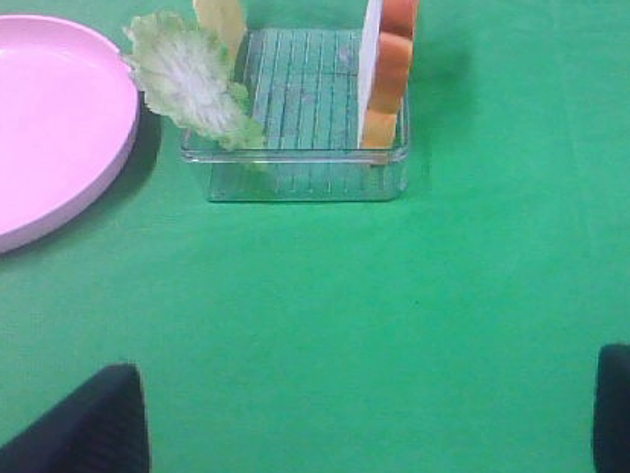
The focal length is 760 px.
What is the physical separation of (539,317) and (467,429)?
0.076 meters

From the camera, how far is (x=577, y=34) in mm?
541

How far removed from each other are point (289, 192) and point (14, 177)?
16.9 centimetres

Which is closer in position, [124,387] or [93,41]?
[124,387]

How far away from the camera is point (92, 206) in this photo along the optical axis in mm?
471

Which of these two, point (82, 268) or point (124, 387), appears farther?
point (82, 268)

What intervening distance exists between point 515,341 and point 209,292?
0.167m

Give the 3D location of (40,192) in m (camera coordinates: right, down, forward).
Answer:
(-0.166, -0.027, 0.473)

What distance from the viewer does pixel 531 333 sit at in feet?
1.290

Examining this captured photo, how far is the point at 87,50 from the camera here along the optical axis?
0.537 metres

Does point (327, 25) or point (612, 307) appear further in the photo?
point (327, 25)

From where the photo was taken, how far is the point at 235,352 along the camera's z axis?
401mm

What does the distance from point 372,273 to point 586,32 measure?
264 mm

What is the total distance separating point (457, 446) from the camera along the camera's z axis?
0.360m

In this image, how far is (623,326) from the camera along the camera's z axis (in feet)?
1.287

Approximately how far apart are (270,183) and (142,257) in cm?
8.5

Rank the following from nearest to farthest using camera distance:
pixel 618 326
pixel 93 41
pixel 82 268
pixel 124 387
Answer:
pixel 124 387 → pixel 618 326 → pixel 82 268 → pixel 93 41

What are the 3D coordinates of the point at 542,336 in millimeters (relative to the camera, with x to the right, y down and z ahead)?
(118, 52, 392)

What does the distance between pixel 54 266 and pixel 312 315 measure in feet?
0.499

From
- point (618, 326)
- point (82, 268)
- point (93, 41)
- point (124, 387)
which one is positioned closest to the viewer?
point (124, 387)

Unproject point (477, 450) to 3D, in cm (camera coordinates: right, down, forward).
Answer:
(7.6, 10.0, 35.7)

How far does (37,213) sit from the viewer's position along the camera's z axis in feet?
1.424

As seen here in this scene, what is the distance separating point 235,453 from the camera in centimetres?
36.7
